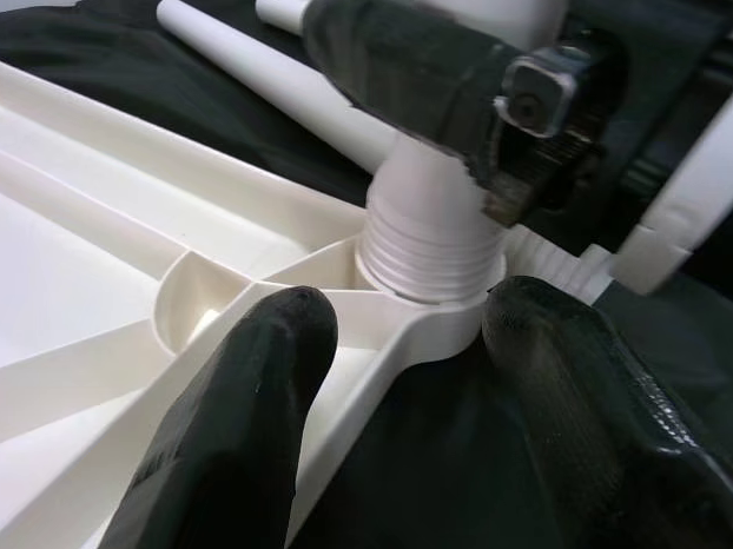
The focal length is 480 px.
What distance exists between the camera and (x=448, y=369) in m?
0.18

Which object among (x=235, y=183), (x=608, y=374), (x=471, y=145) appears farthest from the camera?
(x=235, y=183)

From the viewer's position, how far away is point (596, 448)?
6.1 centimetres

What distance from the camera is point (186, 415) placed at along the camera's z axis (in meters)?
0.06

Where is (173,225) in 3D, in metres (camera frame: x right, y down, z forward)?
(-0.082, -0.021, 0.204)

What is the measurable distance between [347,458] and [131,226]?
0.390ft

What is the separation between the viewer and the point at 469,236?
14.1 centimetres

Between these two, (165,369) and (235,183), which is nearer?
(165,369)

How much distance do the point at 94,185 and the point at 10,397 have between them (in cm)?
10.8

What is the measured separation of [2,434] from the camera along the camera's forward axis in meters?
0.14

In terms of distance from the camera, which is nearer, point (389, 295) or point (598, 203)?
point (598, 203)

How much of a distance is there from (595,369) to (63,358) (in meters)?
0.15

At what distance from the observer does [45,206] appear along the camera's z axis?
20.1 centimetres

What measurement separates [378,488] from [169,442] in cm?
9.8

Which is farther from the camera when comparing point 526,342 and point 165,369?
point 165,369

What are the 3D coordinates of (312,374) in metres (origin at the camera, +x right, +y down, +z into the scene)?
(-0.009, 0.018, 0.085)

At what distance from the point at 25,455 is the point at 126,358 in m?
0.04

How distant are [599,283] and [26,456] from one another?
192 mm

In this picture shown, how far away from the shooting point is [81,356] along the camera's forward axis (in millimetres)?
152

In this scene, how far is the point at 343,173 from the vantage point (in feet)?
0.83

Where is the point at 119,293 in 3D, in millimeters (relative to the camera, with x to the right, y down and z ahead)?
(-91, 7, 175)

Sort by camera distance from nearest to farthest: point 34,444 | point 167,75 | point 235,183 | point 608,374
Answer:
point 608,374 < point 34,444 < point 235,183 < point 167,75

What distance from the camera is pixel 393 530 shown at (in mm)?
135
